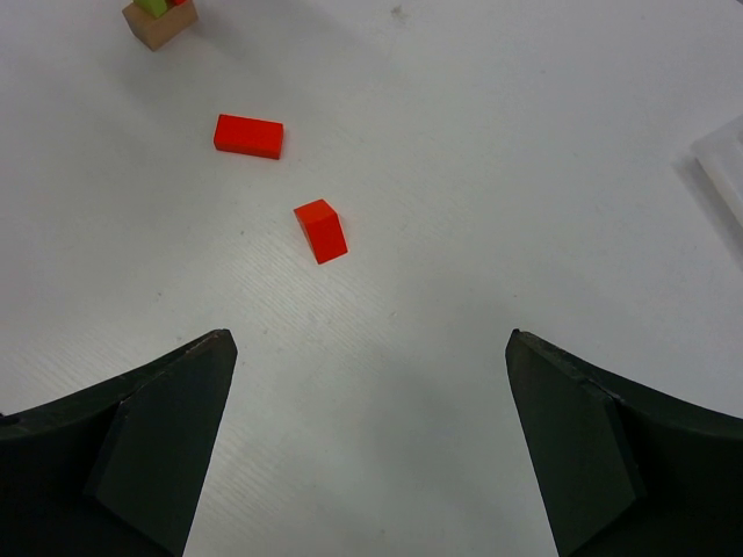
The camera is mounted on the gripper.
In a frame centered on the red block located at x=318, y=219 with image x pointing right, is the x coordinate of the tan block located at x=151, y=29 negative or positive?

negative

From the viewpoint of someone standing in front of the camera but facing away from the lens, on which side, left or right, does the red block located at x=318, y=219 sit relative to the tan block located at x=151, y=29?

right

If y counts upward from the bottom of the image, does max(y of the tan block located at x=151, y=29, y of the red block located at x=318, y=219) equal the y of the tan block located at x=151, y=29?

yes

